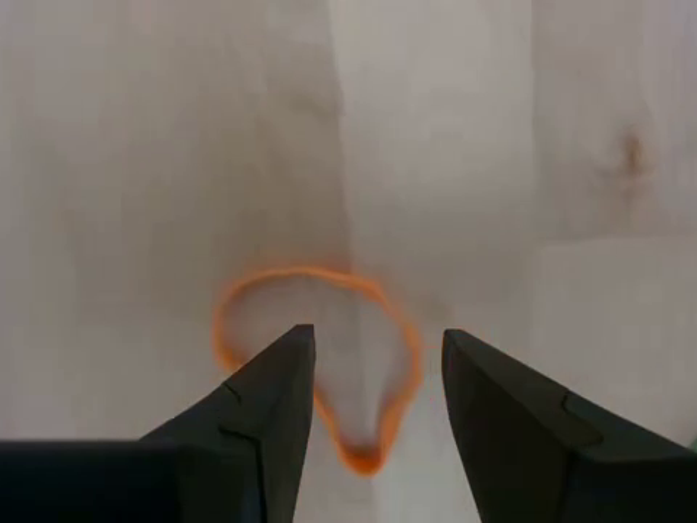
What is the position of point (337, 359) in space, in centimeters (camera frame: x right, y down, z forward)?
(-0.3, 2.6, 12.5)

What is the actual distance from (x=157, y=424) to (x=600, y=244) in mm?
126

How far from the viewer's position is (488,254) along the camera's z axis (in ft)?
0.397

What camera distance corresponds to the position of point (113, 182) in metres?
0.110

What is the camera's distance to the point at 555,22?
0.358ft

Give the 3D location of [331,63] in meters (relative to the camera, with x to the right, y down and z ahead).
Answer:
(-0.004, -0.045, 0.107)

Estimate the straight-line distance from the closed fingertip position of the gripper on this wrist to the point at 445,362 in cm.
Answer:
1.4

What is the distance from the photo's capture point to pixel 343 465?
132 mm

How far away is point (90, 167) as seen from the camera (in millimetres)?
109

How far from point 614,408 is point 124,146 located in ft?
0.485

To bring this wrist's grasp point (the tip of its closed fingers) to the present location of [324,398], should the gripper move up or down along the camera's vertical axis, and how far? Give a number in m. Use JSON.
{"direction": "down", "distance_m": 0.018}

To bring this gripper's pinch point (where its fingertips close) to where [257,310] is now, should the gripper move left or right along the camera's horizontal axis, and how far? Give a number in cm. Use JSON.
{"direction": "left", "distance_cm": 3.2}

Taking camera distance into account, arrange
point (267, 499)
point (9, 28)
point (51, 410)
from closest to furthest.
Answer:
point (267, 499) < point (9, 28) < point (51, 410)

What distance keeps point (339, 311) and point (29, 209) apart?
0.078 meters

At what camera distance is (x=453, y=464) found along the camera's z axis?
0.442 ft

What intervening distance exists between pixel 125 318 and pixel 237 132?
5.5cm

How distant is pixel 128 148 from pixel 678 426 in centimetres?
16.8

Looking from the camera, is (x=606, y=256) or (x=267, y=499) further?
(x=606, y=256)

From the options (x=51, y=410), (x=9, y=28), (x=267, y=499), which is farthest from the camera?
(x=51, y=410)

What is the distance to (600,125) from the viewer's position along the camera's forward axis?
4.55 inches

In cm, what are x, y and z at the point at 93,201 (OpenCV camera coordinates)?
(-6.1, -1.4, 11.0)

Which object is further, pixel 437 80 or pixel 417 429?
pixel 417 429

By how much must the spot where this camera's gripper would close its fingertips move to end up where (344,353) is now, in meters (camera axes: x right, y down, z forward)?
(-0.010, 0.005, 0.015)

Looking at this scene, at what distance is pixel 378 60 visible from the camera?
0.108m

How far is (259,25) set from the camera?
104 millimetres

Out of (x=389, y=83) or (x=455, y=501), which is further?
(x=455, y=501)

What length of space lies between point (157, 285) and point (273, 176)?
40 millimetres
